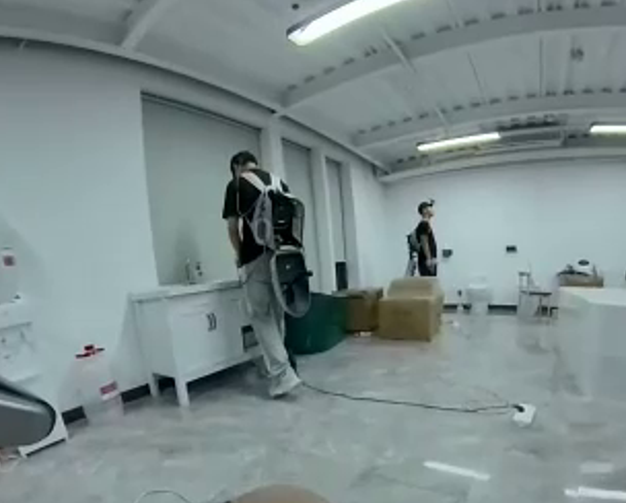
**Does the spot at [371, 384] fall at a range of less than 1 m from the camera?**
No

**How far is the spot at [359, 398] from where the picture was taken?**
Looks like 1.83 m.

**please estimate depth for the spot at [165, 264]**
Its depth is about 2.62 m.

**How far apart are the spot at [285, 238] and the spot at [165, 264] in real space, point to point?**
They're about 1.22 m apart.

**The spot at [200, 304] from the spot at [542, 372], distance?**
Looks like 2.68 m.

